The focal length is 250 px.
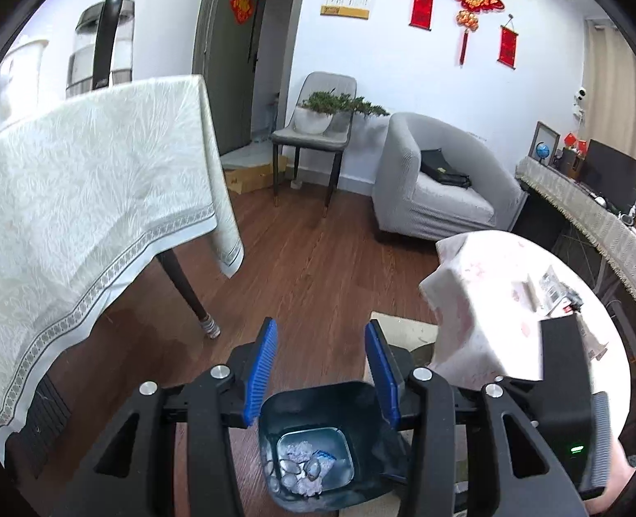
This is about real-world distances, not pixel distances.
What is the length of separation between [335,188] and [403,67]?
3.316 feet

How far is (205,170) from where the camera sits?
39.0cm

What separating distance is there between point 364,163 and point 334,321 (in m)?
1.21

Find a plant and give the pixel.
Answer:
(318, 116)

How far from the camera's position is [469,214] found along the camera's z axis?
3.458 feet

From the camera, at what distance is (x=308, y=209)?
4.882 ft

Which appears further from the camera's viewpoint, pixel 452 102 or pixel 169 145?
pixel 452 102

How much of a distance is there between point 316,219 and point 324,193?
0.39 metres

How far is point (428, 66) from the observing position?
3.732ft

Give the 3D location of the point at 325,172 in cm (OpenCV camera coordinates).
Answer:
(5.4, -62.2, 175.4)

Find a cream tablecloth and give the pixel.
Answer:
(97,186)

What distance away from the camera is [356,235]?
1319mm

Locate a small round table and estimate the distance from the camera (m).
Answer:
(507,284), 0.294 m

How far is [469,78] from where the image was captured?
43.09 inches

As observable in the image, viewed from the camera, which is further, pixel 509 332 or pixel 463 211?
pixel 463 211

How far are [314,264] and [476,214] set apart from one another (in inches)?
32.67

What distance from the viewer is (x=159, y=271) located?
92.6 cm

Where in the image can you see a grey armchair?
(437, 182)

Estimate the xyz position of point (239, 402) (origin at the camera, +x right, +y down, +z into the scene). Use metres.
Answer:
(-0.024, 0.044, 0.066)

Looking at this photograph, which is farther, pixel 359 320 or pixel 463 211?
pixel 463 211

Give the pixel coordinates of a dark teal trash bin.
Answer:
[363,399]

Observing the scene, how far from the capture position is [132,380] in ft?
1.80
